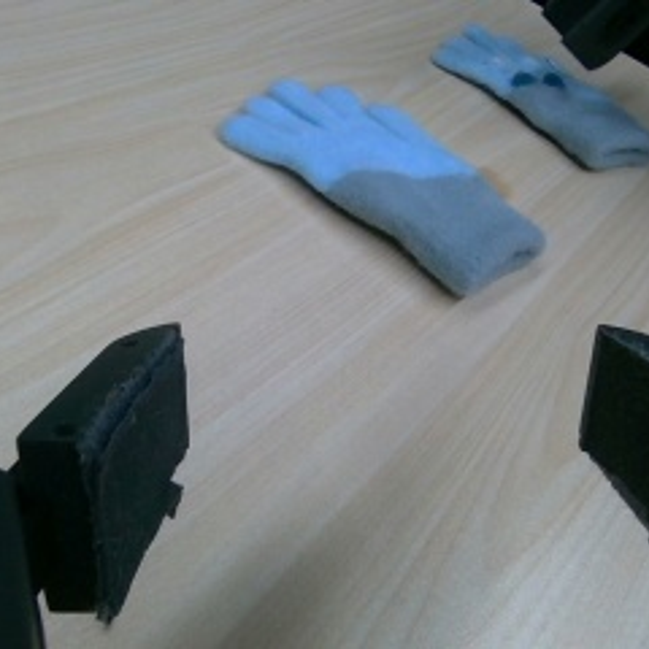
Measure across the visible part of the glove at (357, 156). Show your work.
Actual size: about 13.2 cm
Edge pixels: (263, 95), (524, 265)
Size in pixels = sqrt((524 - 263)^2 + (265 - 95)^2) = 311 px
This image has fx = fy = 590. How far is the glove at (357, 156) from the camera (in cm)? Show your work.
Depth = focal length * actual size / size in pixels = 590 * 13.2 / 311 = 25.0 cm
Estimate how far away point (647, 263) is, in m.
0.258
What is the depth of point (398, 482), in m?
0.161
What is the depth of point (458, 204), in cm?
22.3
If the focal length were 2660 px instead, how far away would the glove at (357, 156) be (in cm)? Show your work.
Depth = focal length * actual size / size in pixels = 2660 * 13.2 / 311 = 112.9 cm
